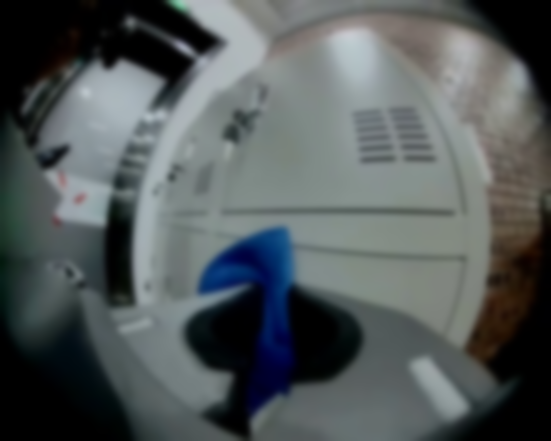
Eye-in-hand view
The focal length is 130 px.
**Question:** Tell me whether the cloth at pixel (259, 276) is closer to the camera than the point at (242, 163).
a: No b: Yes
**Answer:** b

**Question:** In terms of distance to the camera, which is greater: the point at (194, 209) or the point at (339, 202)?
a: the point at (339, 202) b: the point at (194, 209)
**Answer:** b

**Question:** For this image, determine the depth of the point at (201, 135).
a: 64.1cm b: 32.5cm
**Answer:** b

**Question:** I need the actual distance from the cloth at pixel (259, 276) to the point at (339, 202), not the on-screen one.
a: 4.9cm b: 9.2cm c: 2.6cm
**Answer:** b

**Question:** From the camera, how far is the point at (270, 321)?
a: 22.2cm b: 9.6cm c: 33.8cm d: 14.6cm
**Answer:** b

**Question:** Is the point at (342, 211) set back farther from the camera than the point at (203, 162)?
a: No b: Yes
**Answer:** a

